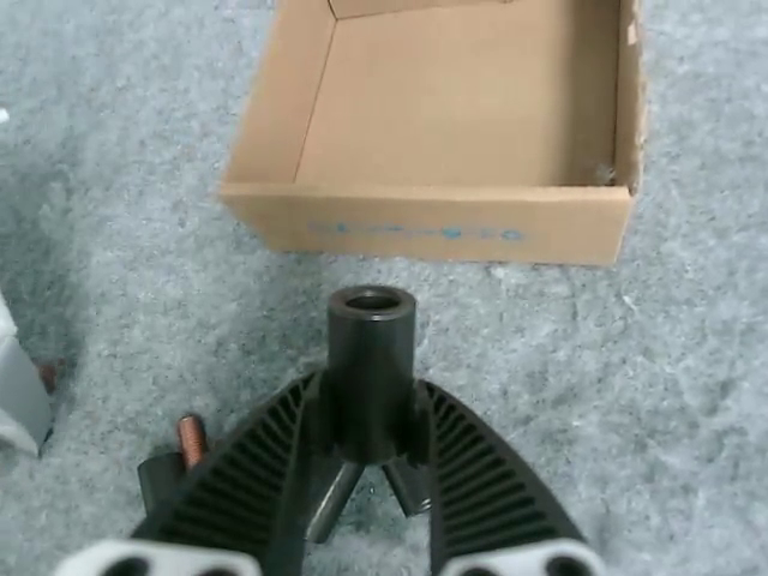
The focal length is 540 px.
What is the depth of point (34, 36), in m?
0.384
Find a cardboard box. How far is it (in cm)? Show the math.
Position in the image: (433, 226)
Edge pixels: (243, 120), (642, 134)
Size in the image = sqrt((642 - 243)^2 + (134 - 120)^2) = 399 px
True size: about 15.3 cm
Depth = focal length * true size / size in the image = 540 * 15.3 / 399 = 20.7 cm
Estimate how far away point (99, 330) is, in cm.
26.6
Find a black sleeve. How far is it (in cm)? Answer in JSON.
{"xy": [372, 358], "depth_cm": 11.7}
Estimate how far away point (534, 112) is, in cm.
24.7
